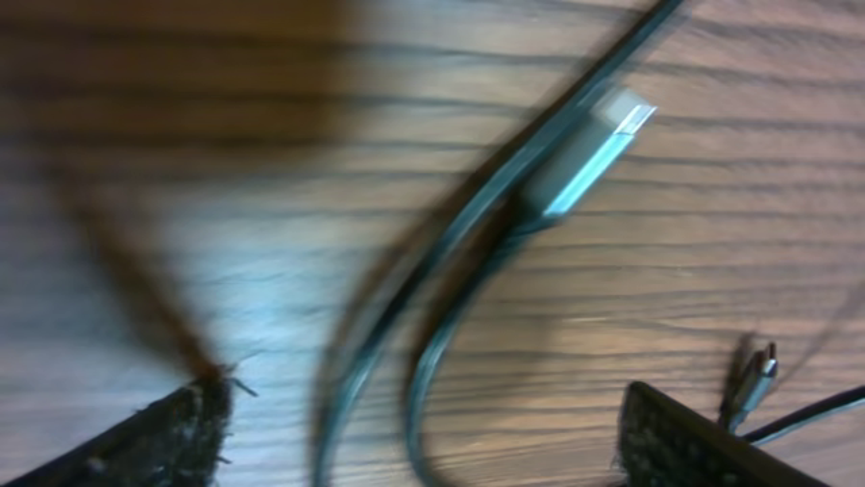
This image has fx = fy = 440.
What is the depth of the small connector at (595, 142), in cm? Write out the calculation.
Physical span ≈ 3.4 cm
Edges: (529, 217), (638, 95)
Apparent span = √((638 − 529)² + (217 − 95)²) = 164 px
Depth = focal length × physical span / apparent span = 440 × 3.4 / 164 = 9.1 cm
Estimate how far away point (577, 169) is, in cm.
8.7
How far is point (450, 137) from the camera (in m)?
0.085
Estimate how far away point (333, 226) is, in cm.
8.7
